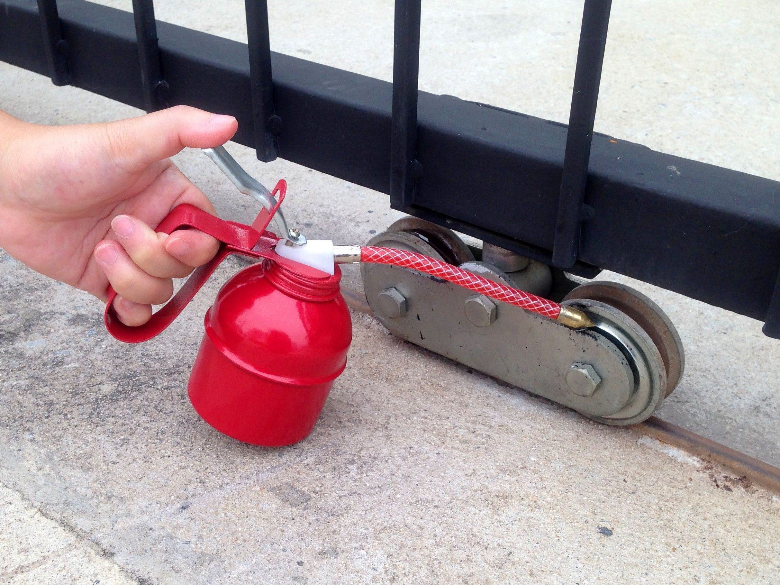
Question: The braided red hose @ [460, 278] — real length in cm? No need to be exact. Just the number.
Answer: 11

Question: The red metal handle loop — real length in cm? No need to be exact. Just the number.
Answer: 11

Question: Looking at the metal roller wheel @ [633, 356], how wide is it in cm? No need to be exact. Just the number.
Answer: 6

